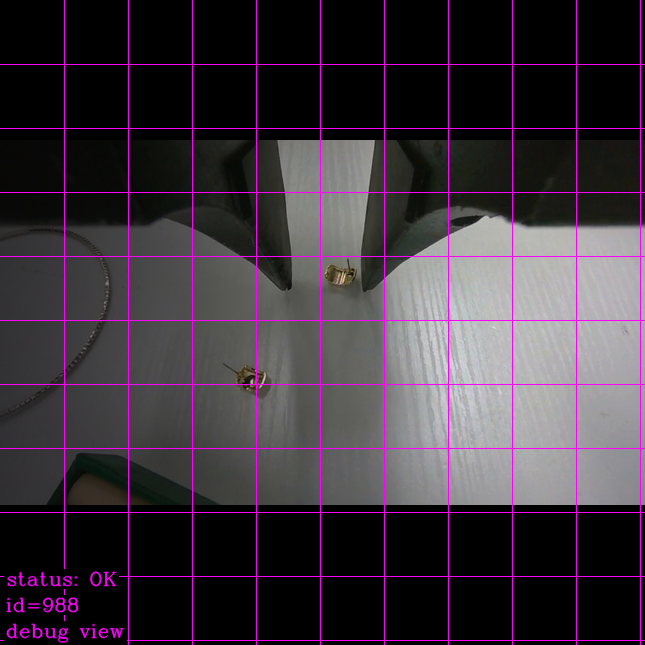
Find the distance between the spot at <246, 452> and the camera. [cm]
12.6 cm.
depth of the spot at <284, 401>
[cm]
13.2 cm.
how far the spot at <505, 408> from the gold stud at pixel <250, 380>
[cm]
10.0 cm.
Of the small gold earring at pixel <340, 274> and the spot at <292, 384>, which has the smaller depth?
The spot at <292, 384>.
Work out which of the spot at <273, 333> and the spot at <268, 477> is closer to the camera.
The spot at <268, 477>.
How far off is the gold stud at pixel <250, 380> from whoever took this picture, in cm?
13.4 cm.
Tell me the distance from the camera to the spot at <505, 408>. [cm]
12.5 cm.
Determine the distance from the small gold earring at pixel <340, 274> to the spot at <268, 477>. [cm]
9.1 cm.
